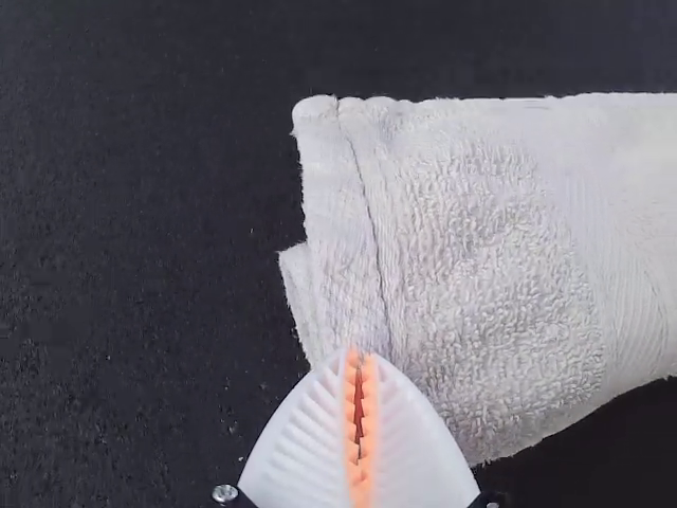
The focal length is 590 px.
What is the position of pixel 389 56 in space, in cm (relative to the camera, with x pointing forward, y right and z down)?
(18.5, 0.8, -6.9)

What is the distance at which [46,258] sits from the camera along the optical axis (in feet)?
0.481

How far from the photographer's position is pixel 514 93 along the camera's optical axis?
19.0cm

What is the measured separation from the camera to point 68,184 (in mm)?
154

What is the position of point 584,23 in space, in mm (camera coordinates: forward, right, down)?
(208, 92, -100)

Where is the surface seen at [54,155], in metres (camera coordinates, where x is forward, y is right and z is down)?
(0.155, -0.097, -0.034)

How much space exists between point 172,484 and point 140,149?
0.318 ft

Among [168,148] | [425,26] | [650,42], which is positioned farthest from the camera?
[650,42]

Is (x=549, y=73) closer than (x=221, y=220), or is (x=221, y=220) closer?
(x=221, y=220)

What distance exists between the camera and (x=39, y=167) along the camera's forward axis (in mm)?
153

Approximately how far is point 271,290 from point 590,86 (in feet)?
0.461

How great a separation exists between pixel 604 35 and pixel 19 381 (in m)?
0.249

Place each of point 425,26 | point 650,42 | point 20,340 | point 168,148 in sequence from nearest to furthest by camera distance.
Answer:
1. point 20,340
2. point 168,148
3. point 425,26
4. point 650,42

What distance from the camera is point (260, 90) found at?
0.568ft

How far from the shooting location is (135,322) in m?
0.147

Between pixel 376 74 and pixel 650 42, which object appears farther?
pixel 650 42

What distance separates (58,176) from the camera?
15.4 cm

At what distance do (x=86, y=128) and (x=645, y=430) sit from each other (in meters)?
0.198

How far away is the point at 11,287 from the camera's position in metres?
0.142

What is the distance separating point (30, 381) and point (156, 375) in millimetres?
40

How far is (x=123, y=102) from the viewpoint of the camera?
164 mm

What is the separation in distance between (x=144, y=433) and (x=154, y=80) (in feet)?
0.354

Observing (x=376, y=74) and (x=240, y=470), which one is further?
(x=376, y=74)
